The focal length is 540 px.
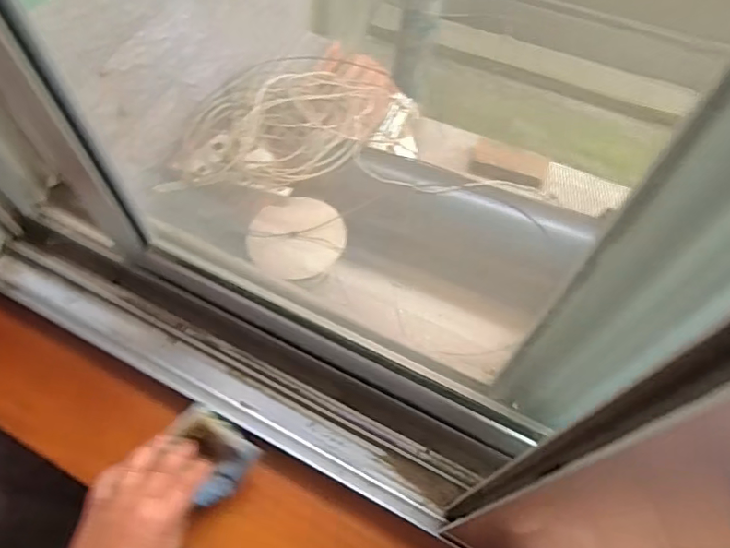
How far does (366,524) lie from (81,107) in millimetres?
1128

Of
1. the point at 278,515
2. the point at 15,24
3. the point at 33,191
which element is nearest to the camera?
the point at 15,24

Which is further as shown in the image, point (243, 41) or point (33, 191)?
point (243, 41)

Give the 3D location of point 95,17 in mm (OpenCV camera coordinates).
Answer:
(-615, -584, 1162)

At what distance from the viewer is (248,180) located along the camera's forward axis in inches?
57.42

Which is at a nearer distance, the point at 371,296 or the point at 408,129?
the point at 371,296

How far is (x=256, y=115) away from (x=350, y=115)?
269mm

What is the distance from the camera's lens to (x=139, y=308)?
0.575m

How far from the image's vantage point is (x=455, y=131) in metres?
1.779

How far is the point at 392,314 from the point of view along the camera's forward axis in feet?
5.063

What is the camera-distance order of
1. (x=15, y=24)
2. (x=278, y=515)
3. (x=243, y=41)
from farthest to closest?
(x=243, y=41) > (x=278, y=515) > (x=15, y=24)

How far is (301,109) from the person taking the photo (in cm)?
162.4

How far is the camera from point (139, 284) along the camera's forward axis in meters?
0.609

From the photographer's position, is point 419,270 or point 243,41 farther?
point 243,41

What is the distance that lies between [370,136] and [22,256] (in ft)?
4.298

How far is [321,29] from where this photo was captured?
7.048 ft

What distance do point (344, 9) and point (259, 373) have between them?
2.113 m

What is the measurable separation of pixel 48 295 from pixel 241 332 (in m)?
0.225

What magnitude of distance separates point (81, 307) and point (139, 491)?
235mm

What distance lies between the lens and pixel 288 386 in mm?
535

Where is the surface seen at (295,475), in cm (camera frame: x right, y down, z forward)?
(-6.6, 18.7, 49.6)

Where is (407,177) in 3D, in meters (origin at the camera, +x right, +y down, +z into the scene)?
(0.116, -0.275, 1.543)

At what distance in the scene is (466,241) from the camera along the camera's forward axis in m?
1.478
